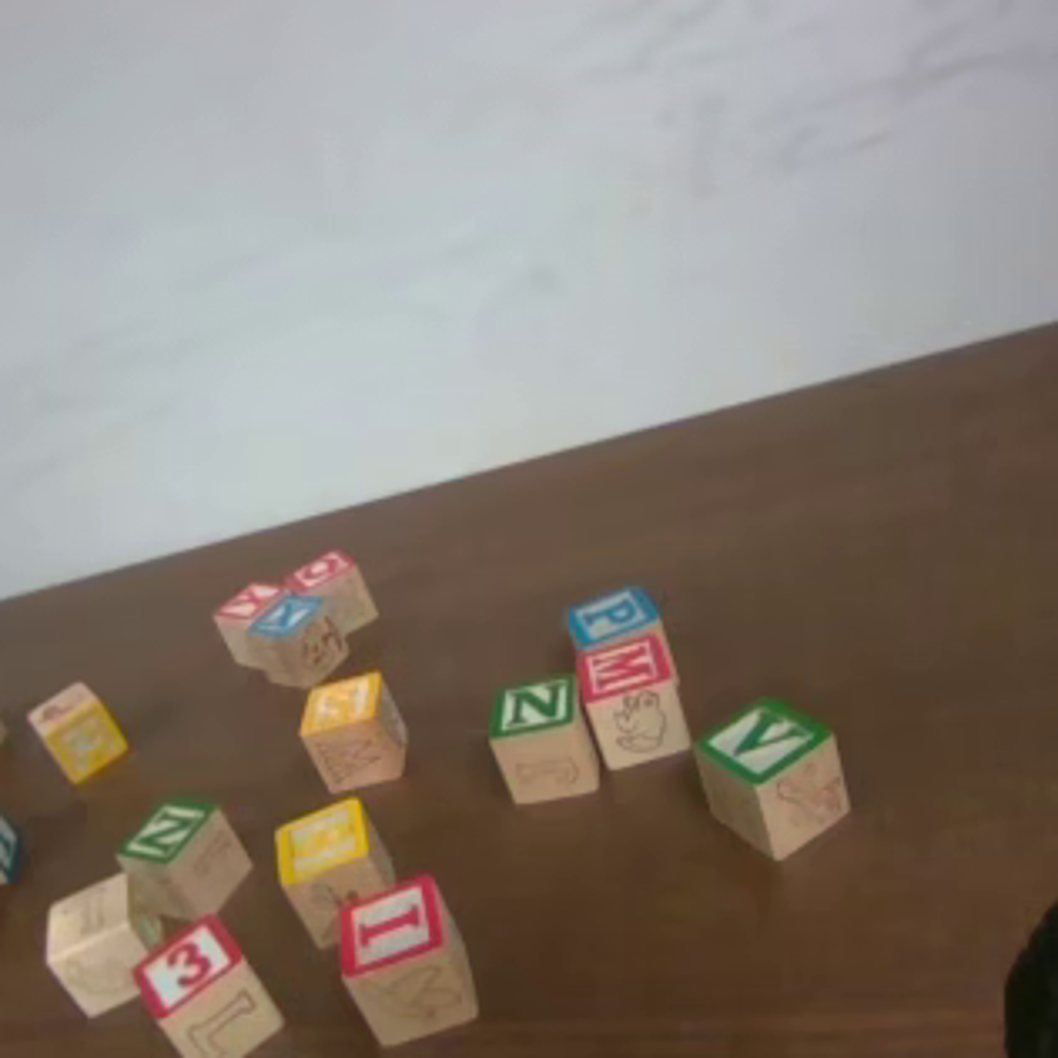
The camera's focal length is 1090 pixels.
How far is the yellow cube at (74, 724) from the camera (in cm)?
50.6
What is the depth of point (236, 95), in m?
0.56
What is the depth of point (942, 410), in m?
0.51
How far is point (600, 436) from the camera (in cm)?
62.0
